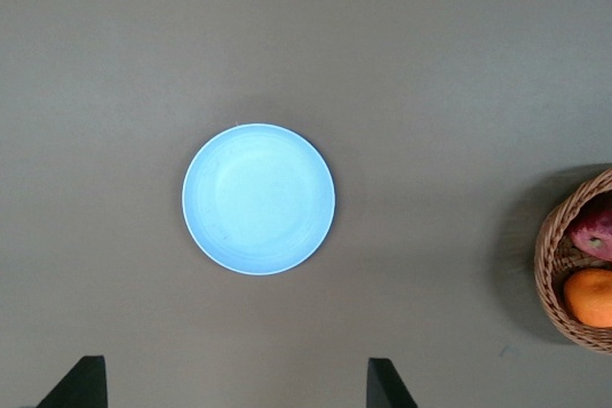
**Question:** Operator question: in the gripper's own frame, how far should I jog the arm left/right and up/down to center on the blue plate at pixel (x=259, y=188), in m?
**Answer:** Right by 0.002 m, up by 0.062 m.

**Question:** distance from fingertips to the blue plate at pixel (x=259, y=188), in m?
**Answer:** 0.442 m.

